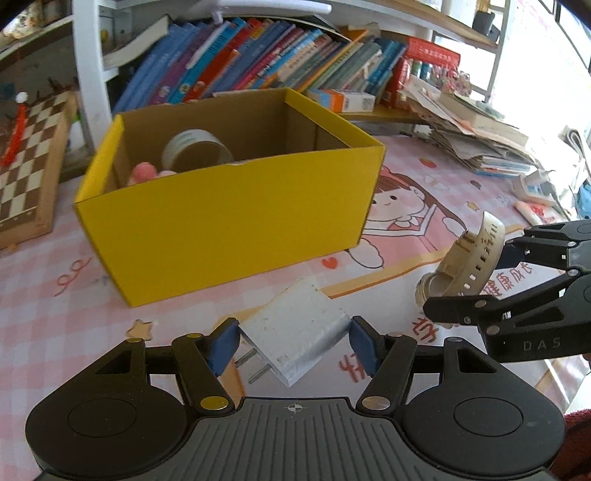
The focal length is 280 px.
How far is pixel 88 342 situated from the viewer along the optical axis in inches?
7.22

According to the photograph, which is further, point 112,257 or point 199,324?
point 199,324

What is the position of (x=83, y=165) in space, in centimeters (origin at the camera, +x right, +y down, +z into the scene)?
(-43.0, -18.0, 41.4)

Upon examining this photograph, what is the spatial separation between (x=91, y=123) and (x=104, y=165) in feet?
0.83

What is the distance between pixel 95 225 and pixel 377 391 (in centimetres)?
18.2

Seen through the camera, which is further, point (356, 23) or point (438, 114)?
point (356, 23)

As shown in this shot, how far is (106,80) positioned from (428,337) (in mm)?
564

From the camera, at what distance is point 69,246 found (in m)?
0.26

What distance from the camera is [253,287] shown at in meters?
0.24

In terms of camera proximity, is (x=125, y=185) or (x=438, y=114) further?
(x=438, y=114)

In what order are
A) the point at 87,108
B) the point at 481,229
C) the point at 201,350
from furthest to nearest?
1. the point at 87,108
2. the point at 481,229
3. the point at 201,350

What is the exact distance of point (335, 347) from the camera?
209mm

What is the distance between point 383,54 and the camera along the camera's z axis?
491 mm

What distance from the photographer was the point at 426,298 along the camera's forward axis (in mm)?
179

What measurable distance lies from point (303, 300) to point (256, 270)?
0.357 feet

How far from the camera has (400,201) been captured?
361 mm

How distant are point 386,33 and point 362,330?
2.553 ft

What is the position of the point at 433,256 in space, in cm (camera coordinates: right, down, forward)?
(15.8, 0.2, 29.1)

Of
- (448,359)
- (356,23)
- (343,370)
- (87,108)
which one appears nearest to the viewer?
(448,359)

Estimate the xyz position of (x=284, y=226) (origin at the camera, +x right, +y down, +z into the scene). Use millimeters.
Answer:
(-9, -23, 222)

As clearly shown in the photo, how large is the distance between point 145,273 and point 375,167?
20.7 centimetres

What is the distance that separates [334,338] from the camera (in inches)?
5.33

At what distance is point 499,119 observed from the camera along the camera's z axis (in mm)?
415
